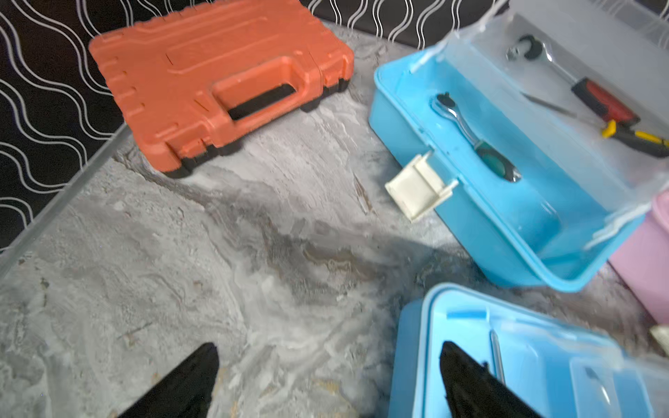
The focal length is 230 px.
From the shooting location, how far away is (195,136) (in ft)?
0.774

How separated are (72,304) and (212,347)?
0.217 m

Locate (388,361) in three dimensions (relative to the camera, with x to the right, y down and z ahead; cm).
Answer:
(5.4, 14.0, 21.6)

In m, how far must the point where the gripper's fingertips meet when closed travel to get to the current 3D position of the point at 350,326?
0.145

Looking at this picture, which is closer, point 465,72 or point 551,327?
point 551,327

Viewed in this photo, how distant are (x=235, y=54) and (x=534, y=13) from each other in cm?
34.4

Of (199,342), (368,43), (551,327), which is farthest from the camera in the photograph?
(368,43)

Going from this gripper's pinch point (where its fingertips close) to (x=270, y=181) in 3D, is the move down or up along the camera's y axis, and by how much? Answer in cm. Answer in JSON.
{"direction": "up", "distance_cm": 7.0}

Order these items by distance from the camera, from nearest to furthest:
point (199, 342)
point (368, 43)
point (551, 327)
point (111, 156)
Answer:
point (551, 327) < point (199, 342) < point (111, 156) < point (368, 43)

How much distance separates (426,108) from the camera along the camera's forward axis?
1.116ft

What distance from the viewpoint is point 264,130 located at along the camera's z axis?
0.297 meters

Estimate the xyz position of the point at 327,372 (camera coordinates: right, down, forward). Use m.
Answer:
(-0.002, 0.144, 0.208)

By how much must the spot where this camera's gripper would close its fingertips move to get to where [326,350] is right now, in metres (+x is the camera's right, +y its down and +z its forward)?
(-0.003, 0.079, 0.119)

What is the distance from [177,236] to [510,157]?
40.8 centimetres

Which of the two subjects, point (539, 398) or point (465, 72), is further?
point (465, 72)

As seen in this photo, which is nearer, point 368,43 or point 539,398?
point 539,398

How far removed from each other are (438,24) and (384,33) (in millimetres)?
89

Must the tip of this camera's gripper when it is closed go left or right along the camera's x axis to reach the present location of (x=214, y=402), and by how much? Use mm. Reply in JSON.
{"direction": "left", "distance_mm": 95}

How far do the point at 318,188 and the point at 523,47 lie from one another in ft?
0.969

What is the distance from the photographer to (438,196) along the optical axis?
0.234 meters

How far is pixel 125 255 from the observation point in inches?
8.91

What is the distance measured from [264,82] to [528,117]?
11.34 inches

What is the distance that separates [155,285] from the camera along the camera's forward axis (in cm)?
21.9

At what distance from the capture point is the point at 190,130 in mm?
230

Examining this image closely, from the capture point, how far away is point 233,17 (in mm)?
300

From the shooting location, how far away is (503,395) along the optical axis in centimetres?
6.3

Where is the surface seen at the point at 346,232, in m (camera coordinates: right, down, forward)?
(0.018, 0.035, 0.259)
